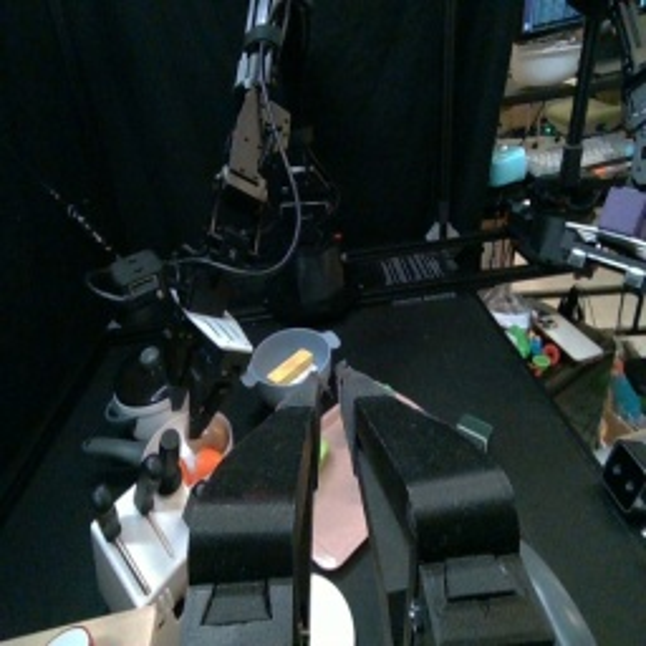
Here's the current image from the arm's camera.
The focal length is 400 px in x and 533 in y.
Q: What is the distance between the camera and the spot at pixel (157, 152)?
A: 93.1 centimetres
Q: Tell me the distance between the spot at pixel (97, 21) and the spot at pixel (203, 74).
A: 22.8 centimetres
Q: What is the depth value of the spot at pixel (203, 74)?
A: 88.2 centimetres
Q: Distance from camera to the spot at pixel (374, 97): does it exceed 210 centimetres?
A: Nope
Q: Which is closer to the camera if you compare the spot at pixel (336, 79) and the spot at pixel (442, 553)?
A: The spot at pixel (442, 553)
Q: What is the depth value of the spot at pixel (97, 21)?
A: 83.8 centimetres
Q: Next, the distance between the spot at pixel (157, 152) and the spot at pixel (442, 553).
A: 101.9 centimetres
